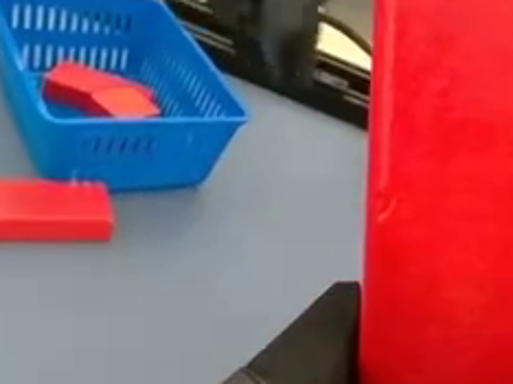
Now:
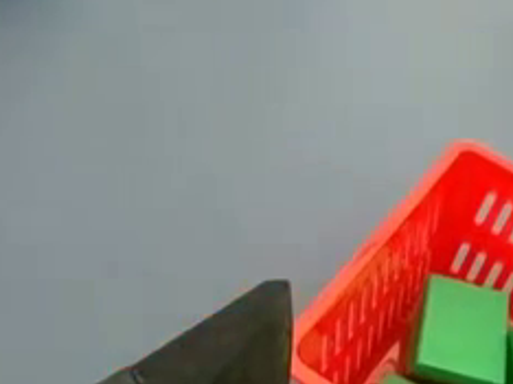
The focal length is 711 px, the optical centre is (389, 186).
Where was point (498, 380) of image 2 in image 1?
out of view
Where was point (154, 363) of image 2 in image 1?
on the gripper
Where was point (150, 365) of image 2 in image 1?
on the gripper
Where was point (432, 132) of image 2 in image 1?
out of view
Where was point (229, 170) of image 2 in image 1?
out of view
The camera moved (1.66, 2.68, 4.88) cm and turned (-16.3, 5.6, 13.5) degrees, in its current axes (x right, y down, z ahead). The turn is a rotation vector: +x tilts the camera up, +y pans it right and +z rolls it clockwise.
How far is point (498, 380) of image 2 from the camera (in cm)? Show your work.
Match in image 1: out of view, so can't triangulate
Depth ≈ 22.2 cm
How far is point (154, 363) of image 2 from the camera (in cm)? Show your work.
Match in image 1: it moves with the camera, so can't triangulate
Depth ≈ 7.5 cm
